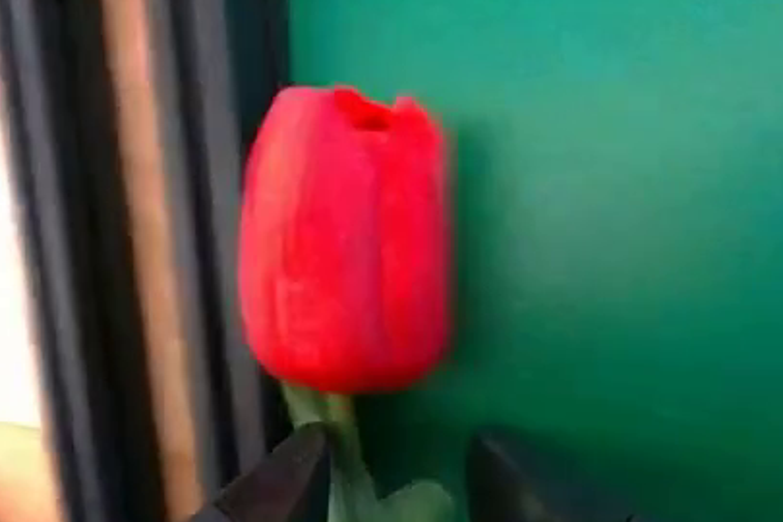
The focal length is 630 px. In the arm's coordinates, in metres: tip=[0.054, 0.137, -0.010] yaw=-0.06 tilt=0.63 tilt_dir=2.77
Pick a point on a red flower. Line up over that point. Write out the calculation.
Red flower: at (343, 242)
Going straight down, the gripper lands at: (418, 432)
Gap right in the picture ≈ 0.000 m
Gap up in the picture ≈ 0.036 m
Picture right, in the arm's axes = (cos(yaw), sin(yaw)) = (cos(-0.06), sin(-0.06)) = (0.998, -0.060)
Picture up, in the arm's axes = (-sin(yaw), cos(yaw)) = (0.060, 0.998)
Move = gap right * picture right + gap up * picture up = 0.000 * (0.998, -0.060) + 0.036 * (0.060, 0.998) = (0.002, 0.036) m
Goal = tip + move = (0.054, 0.137) + (0.002, 0.036) = (0.056, 0.173) m
Distance to move = sqrt(0.002^2 + 0.036^2) = 0.036 m
Lined up before the move (within 0.02 m)? 0.036 >= 0.02, so no
